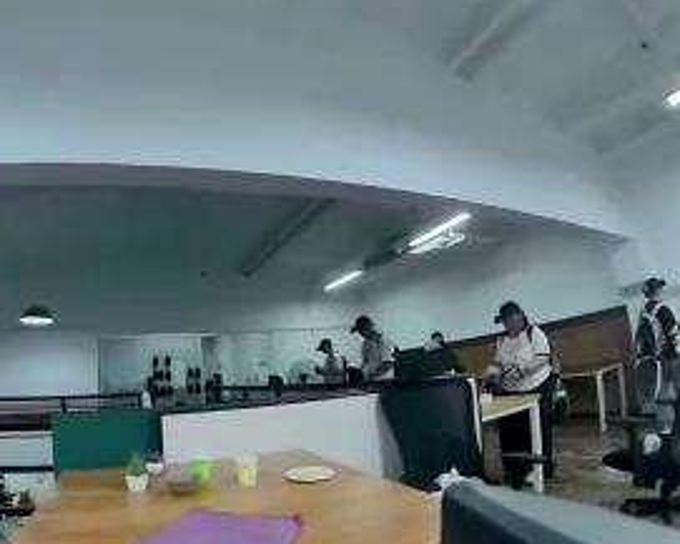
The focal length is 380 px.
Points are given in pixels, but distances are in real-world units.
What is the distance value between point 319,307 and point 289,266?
86.5cm

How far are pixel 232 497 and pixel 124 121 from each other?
180.6cm

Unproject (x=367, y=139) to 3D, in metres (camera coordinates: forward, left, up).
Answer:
(2.532, -0.206, 0.877)

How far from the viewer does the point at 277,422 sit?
1567 millimetres

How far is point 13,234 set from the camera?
3658mm

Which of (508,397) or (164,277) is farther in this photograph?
(164,277)

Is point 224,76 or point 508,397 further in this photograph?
point 508,397

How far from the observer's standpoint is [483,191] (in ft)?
9.848

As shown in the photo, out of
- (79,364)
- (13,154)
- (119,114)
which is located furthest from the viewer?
(79,364)

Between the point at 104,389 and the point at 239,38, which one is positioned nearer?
the point at 239,38

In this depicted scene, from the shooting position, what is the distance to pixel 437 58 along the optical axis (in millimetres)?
3329

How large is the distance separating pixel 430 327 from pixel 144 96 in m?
5.687

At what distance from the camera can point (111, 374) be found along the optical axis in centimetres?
527.2

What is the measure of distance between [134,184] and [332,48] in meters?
1.813

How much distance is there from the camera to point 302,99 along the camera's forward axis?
2355mm

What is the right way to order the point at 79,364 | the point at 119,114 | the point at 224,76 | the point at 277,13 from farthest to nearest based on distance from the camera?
the point at 79,364 → the point at 277,13 → the point at 224,76 → the point at 119,114

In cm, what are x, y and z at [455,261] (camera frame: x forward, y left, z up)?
(649.6, -191.8, 17.3)

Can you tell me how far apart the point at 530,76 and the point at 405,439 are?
11.868ft

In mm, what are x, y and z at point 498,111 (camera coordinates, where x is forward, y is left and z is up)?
(3611, -1563, 1514)

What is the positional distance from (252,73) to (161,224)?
295.7 centimetres

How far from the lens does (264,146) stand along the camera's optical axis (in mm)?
2071

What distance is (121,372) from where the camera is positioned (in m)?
5.364

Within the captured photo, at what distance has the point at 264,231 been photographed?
17.453 feet
